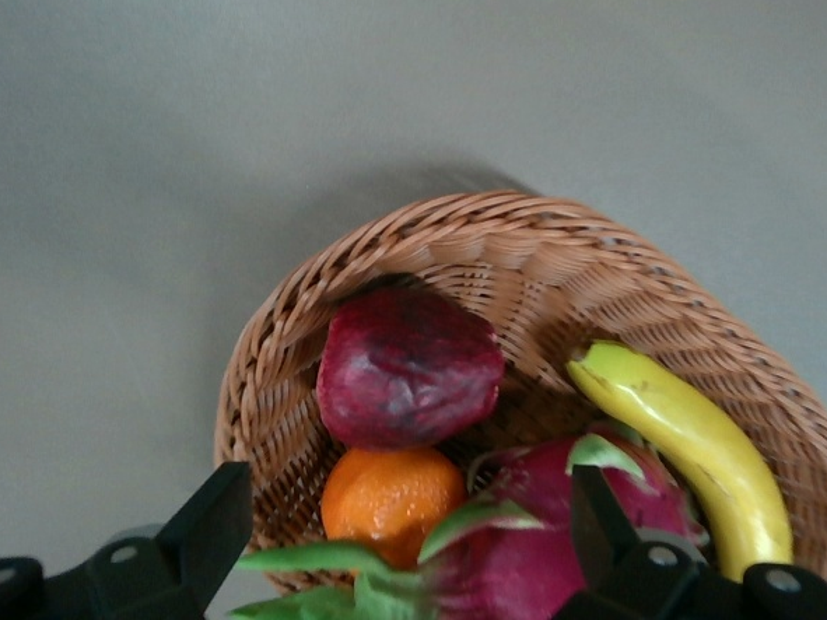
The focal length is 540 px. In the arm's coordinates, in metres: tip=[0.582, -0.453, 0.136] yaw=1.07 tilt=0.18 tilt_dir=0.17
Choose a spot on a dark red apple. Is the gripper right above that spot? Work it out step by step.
Dark red apple: pixel (410, 368)
Going straight down, the gripper lands at: (403, 416)
Gap right in the picture ≈ 0.004 m
Gap up in the picture ≈ 0.018 m
Picture right, in the arm's axes = (cos(yaw), sin(yaw)) = (cos(1.07), sin(1.07)) = (0.480, 0.877)
Picture up, in the arm's axes = (-sin(yaw), cos(yaw)) = (-0.877, 0.480)
Move = gap right × picture right + gap up × picture up = 0.004 × (0.480, 0.877) + 0.018 × (-0.877, 0.480) = (-0.014, 0.012) m
New position = tip + move = (0.582, -0.453) + (-0.014, 0.012) = (0.568, -0.441) m
Distance to move = √((-0.014)² + 0.012²) = 0.018 m
Lined up (within 0.02 m)? 0.018 < 0.02, so yes
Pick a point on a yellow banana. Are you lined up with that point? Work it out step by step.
Yellow banana: pixel (634, 389)
Going straight down, the gripper lands at: (403, 416)
Gap right in the picture ≈ 0.114 m
Gap up in the picture ≈ -0.012 m, after correcting for the viewing angle (in raw pixels, the point is above the landing spot)
Picture right, in the arm's axes = (cos(yaw), sin(yaw)) = (cos(1.07), sin(1.07)) = (0.480, 0.877)
Picture up, in the arm's axes = (-sin(yaw), cos(yaw)) = (-0.877, 0.480)
Move = gap right × picture right + gap up × picture up = 0.114 × (0.480, 0.877) + (-0.012) × (-0.877, 0.480) = (0.065, 0.094) m
New position = tip + move = (0.582, -0.453) + (0.065, 0.094) = (0.647, -0.359) m
Distance to move = √(0.065² + 0.094²) = 0.114 m
Lined up (within 0.02 m)? 0.114 ≥ 0.02, so no
